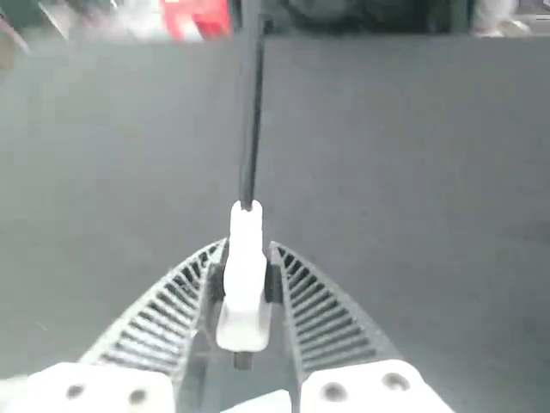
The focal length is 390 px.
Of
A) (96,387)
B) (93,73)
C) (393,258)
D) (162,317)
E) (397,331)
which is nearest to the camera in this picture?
(96,387)

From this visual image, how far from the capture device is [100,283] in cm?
37.3

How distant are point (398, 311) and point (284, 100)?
0.245 metres

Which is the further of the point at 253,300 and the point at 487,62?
the point at 487,62

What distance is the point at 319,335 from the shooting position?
9.2 cm

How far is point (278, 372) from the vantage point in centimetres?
27.5

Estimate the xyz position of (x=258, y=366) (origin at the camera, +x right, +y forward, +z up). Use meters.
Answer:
(-0.009, 0.282, -0.119)

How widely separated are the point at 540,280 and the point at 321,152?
193 mm

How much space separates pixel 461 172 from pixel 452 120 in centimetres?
5.4

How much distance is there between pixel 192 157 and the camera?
419 millimetres

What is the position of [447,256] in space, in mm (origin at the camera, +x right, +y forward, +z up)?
(125, 278, -40)

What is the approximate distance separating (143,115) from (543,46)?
1.395 feet

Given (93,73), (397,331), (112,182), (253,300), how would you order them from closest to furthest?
(253,300), (397,331), (112,182), (93,73)

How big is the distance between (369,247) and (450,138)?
0.117 m

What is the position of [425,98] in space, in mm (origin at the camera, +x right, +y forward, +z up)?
(141, 356, 93)

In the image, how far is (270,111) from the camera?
413mm

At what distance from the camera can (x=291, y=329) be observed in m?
0.095

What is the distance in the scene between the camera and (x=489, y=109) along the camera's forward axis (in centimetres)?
32.9

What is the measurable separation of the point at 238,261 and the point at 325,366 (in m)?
0.049

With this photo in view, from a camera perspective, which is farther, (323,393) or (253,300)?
(253,300)

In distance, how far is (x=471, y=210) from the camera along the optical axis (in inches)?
11.41

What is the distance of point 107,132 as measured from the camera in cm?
49.0
